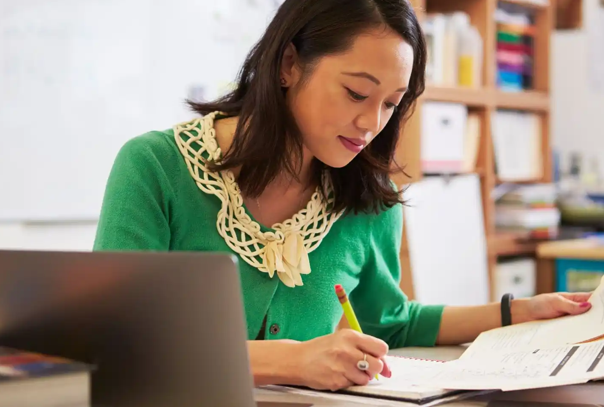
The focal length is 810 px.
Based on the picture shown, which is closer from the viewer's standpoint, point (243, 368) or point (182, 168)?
point (243, 368)

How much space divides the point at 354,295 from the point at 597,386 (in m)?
0.60

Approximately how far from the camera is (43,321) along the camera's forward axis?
768 millimetres

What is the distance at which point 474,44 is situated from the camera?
316 cm

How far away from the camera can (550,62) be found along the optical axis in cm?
354

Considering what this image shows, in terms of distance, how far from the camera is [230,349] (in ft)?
2.23

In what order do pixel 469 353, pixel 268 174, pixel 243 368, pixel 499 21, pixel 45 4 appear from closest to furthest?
pixel 243 368 → pixel 469 353 → pixel 268 174 → pixel 45 4 → pixel 499 21

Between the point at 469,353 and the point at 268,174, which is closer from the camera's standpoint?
the point at 469,353

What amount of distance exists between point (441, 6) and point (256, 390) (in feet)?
8.58

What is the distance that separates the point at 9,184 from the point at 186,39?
764 mm

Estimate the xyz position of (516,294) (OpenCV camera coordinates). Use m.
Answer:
(0.89, 0.38, 3.33)

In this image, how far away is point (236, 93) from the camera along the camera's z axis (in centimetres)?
146

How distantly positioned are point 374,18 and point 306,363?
1.89 feet

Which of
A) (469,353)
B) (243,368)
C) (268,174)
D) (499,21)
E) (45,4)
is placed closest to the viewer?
(243,368)

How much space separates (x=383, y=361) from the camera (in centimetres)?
94

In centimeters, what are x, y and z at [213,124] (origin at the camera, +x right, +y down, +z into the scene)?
(-15, -14, 141)

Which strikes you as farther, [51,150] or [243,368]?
[51,150]

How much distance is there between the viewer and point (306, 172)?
4.77 feet

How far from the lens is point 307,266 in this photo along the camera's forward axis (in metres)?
1.29

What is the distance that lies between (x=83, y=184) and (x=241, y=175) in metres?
1.26

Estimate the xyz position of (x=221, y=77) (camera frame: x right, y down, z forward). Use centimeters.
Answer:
(-28, -43, 277)

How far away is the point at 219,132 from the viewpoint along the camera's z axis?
1.40 metres

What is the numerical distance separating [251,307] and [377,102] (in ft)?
1.23
